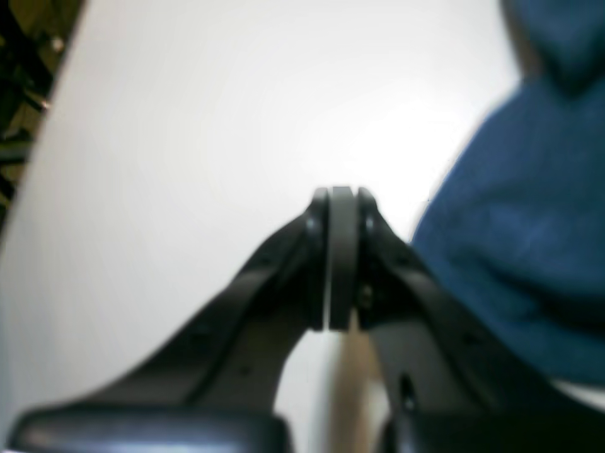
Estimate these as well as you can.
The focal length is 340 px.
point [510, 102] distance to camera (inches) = 4
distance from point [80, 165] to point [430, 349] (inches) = 11
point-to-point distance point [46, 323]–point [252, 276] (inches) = 8
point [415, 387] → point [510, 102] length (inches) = 4
